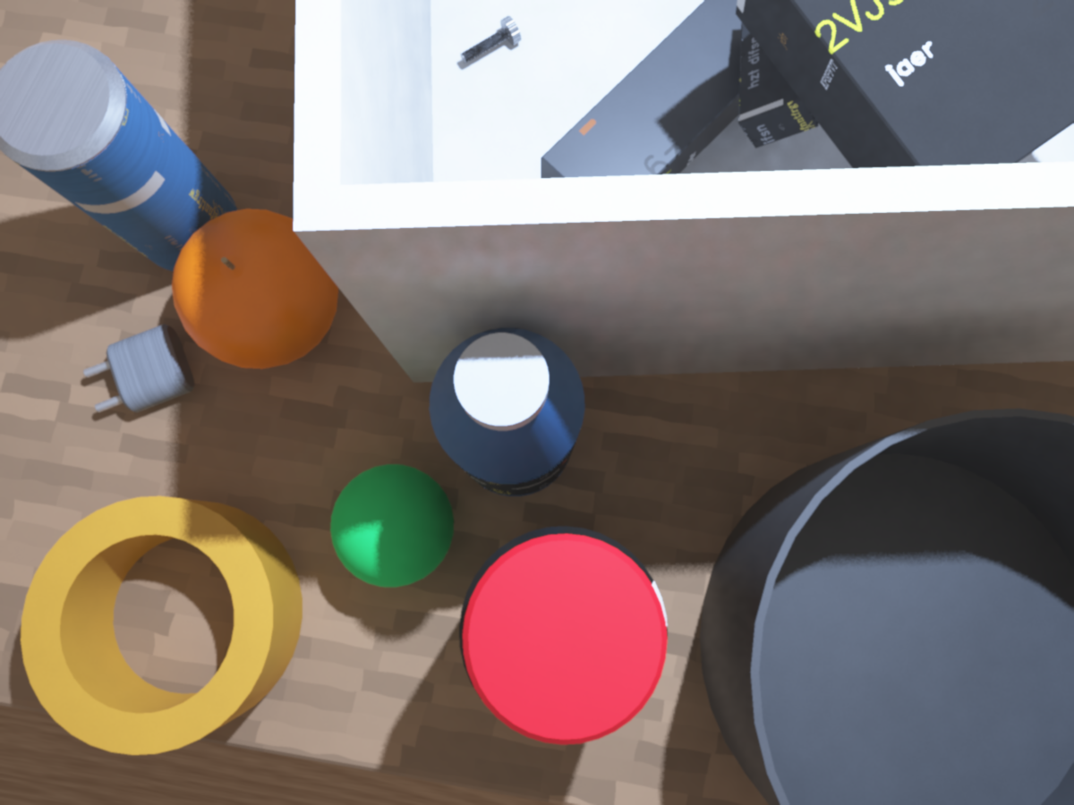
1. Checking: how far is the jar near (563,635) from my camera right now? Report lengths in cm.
27.5 cm
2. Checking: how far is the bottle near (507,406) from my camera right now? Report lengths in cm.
27.3 cm
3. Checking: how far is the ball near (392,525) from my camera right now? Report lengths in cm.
37.5 cm
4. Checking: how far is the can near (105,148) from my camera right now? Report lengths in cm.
32.5 cm
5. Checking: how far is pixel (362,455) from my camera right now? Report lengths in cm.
43.7 cm
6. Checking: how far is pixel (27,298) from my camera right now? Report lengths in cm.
45.0 cm
